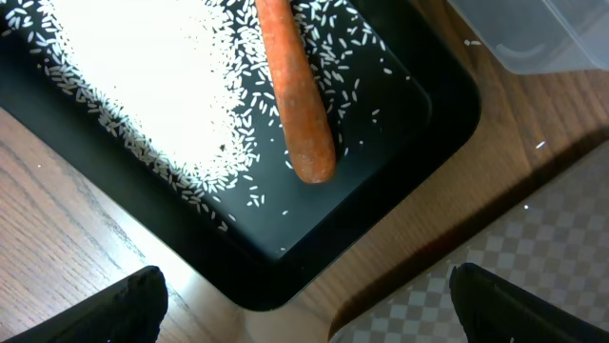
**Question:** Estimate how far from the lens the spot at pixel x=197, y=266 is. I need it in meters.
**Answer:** 0.180 meters

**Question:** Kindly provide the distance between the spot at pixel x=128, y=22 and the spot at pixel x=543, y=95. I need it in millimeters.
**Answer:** 274 millimeters

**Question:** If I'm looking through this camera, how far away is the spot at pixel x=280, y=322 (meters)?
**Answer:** 0.237 meters

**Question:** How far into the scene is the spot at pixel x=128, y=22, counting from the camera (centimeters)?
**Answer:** 18.5 centimeters

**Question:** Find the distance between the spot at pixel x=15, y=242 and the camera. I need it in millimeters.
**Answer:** 213 millimeters

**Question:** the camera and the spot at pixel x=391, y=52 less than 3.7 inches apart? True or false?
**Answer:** false

